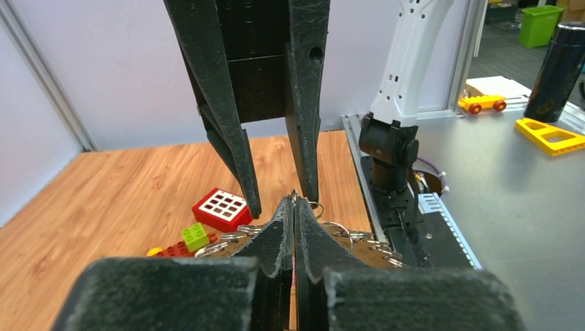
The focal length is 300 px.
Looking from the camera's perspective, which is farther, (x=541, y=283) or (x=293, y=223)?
(x=541, y=283)

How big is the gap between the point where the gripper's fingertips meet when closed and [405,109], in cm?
35.5

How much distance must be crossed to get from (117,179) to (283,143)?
15.47 inches

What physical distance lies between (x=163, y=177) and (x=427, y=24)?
1.931ft

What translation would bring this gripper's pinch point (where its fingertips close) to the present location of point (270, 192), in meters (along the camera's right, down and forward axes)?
(-0.052, 0.030, 0.441)

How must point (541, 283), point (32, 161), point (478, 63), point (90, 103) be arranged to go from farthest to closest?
point (478, 63) > point (90, 103) > point (32, 161) > point (541, 283)

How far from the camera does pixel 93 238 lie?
53.2 centimetres

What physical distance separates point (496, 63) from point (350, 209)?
140.43 inches

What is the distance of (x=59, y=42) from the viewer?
0.693 metres

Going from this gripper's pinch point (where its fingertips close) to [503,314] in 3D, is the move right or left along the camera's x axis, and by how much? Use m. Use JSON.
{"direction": "right", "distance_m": 0.023}

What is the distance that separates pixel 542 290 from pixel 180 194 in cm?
61.3

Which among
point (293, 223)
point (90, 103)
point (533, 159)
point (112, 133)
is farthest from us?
point (112, 133)

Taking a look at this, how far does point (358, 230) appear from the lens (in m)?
0.489

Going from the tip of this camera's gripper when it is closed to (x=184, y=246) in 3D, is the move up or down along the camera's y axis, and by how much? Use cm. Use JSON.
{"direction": "down", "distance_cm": 10.3}

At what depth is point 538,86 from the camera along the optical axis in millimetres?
684

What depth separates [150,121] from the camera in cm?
81.4

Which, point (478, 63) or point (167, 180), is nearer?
point (167, 180)

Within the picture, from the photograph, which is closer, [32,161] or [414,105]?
[414,105]

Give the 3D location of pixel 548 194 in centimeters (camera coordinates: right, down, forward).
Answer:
(43.8, 4.6, 51.5)

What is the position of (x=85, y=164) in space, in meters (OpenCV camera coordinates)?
(-0.535, -0.010, 0.745)

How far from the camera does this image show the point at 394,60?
0.438 metres

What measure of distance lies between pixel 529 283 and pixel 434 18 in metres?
0.374

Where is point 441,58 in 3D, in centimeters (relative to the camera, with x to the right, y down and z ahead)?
(35.3, -26.9, 72.7)

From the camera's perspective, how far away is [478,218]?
48.6 centimetres

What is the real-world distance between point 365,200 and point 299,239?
47.4cm

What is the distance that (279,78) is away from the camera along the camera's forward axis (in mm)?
186

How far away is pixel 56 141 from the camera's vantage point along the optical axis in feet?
2.470
